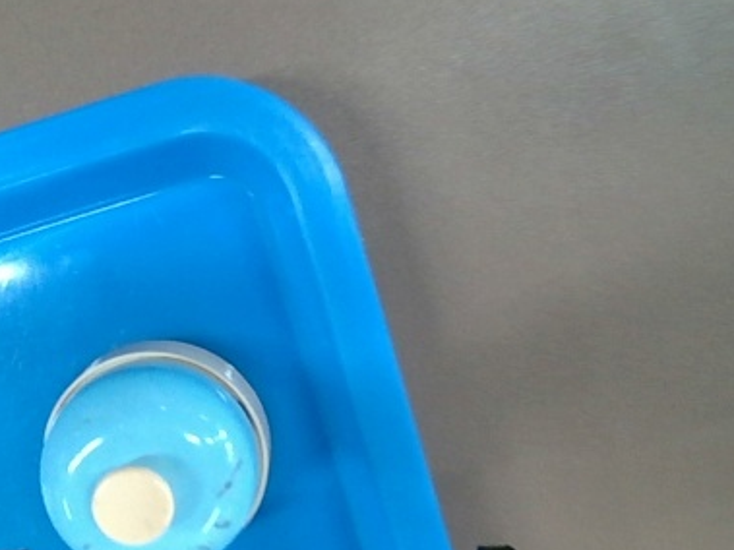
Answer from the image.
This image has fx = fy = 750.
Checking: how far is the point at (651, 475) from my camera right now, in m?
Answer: 0.237 m
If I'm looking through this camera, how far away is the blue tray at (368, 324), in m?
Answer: 0.193 m
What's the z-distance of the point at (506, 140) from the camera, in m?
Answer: 0.220 m
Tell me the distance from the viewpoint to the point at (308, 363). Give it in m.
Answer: 0.220 m
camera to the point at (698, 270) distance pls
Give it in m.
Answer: 0.230 m
